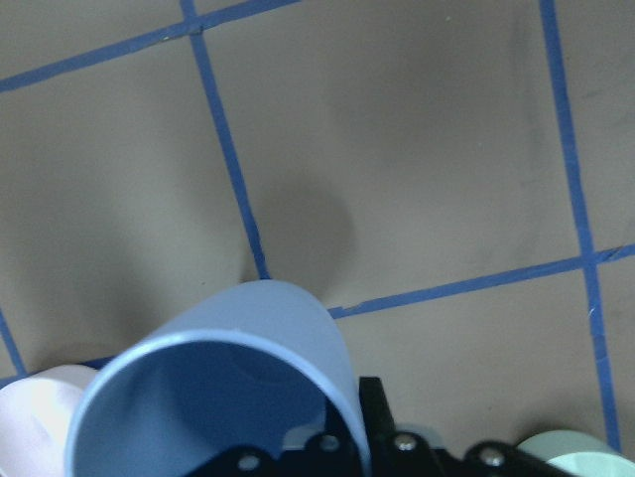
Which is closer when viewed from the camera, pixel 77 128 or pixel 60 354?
pixel 77 128

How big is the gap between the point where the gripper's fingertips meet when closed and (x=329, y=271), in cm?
20.7

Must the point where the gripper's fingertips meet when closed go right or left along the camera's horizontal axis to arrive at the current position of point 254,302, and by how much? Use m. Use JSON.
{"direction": "left", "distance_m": 0.036}

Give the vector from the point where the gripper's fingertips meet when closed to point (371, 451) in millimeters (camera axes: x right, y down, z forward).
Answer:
(2, -2, -40)

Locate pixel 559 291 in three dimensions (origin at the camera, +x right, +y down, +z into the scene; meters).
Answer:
(0.184, 0.041, 0.354)

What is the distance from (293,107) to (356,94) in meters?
0.047

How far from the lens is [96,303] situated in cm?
38.8

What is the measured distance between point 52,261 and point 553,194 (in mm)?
399

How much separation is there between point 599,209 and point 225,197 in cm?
27.9

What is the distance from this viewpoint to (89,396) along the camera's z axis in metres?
0.130

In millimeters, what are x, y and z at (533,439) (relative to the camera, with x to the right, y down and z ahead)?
(174, 164, 374)

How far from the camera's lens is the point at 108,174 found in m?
0.362

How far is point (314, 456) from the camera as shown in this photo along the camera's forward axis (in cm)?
10.9

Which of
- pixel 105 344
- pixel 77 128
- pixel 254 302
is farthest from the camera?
pixel 105 344

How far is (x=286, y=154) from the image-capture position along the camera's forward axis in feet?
1.139

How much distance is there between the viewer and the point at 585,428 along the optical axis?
1.240ft

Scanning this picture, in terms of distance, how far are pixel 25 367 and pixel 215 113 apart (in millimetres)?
285

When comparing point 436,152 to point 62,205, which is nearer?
point 436,152

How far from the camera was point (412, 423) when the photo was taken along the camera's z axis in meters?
0.389

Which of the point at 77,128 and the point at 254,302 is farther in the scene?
the point at 77,128

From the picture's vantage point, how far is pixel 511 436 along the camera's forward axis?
38.5cm

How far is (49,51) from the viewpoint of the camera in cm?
34.4

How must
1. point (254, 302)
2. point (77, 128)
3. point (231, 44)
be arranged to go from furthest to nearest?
point (77, 128) → point (231, 44) → point (254, 302)

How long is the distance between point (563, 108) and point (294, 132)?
19.2 centimetres

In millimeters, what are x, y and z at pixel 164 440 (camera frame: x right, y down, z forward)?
(-57, 74, 170)

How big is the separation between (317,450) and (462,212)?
268 mm

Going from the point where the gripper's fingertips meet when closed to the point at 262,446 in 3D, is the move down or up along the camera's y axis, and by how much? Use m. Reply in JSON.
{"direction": "down", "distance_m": 0.028}
